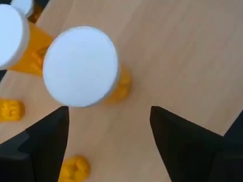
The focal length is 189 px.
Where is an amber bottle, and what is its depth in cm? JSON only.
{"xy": [81, 65], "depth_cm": 10.0}
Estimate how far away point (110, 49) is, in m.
0.095
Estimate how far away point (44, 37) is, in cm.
14.8
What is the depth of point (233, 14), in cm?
13.4
